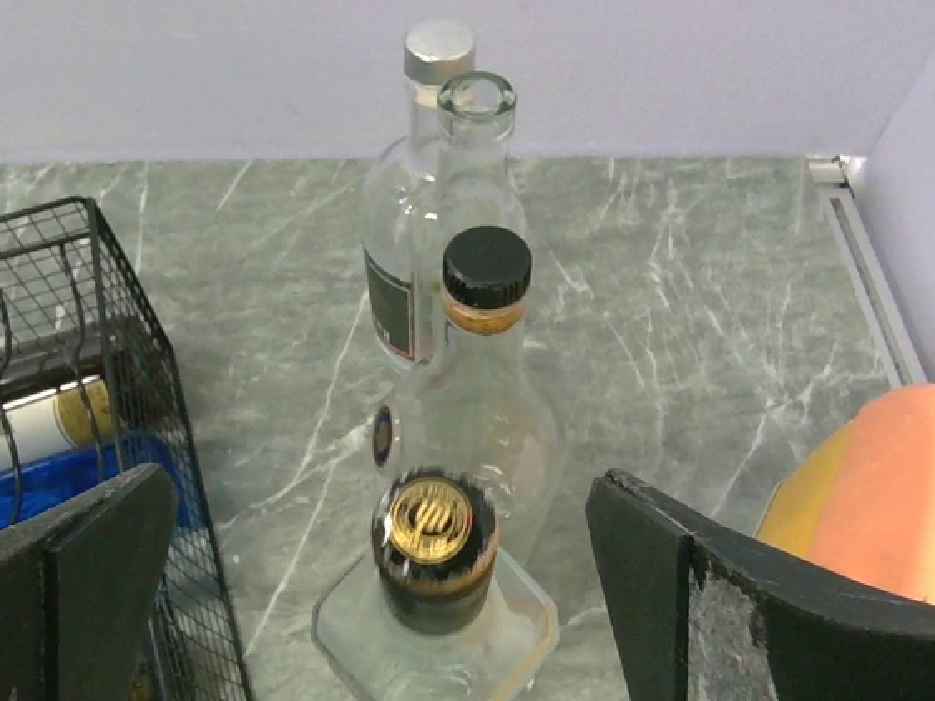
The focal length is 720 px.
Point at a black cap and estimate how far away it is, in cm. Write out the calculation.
Position in the image: (485, 253)
Edge pixels: (444, 268), (530, 268)
Size in pixels = 530 − 444 = 86 px
Real size ≈ 2.7 cm
Depth = focal length × real size / size in pixels = 720 × 2.7 / 86 = 22.6 cm
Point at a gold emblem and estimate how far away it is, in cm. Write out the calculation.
Position in the image: (432, 507)
Edge pixels: (405, 556), (455, 485)
Size in pixels = √((455 − 405)² + (556 − 485)²) = 87 px
Real size ≈ 2.0 cm
Depth = focal length × real size / size in pixels = 720 × 2.0 / 87 = 16.6 cm
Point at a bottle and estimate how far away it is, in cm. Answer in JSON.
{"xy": [440, 37], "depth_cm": 32.3}
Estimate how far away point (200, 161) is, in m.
0.626
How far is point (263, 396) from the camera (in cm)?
50.2
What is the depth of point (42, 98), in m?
0.588
